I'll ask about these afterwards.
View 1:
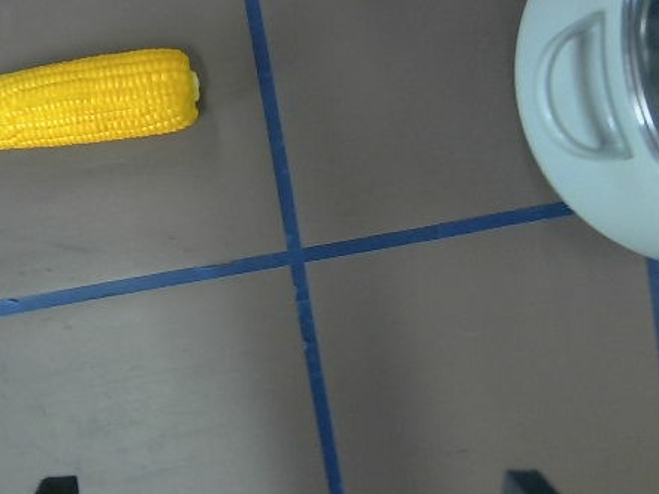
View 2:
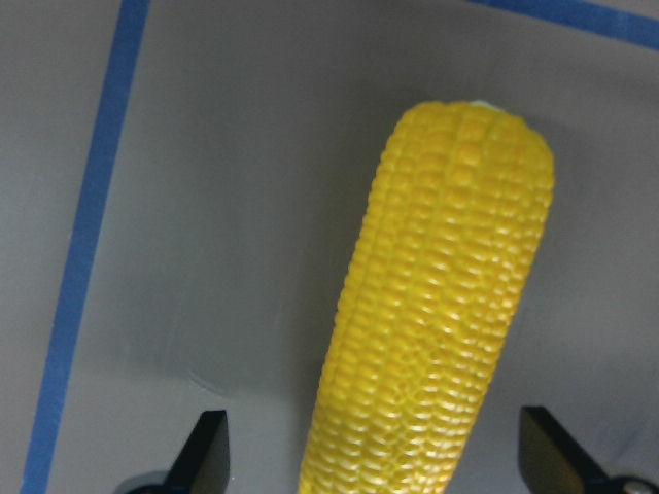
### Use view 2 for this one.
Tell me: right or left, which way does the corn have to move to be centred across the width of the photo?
left

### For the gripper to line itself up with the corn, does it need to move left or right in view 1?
left

